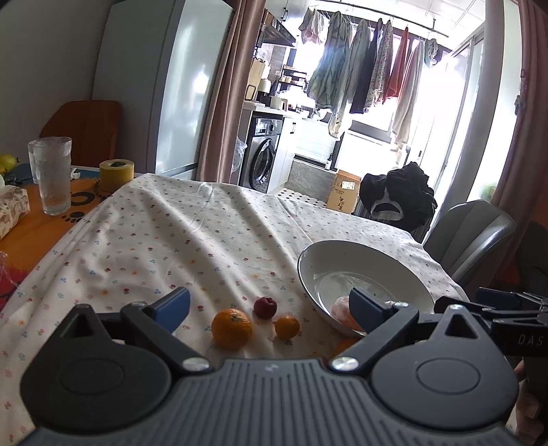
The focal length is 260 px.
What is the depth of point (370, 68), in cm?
170.0
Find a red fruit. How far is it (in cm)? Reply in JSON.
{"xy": [265, 307], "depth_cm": 26.5}
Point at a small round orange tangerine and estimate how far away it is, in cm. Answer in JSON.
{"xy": [231, 326], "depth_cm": 21.6}
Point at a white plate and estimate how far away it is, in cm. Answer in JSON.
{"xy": [329, 267], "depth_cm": 36.8}
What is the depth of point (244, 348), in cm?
22.8
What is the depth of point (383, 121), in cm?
226.3
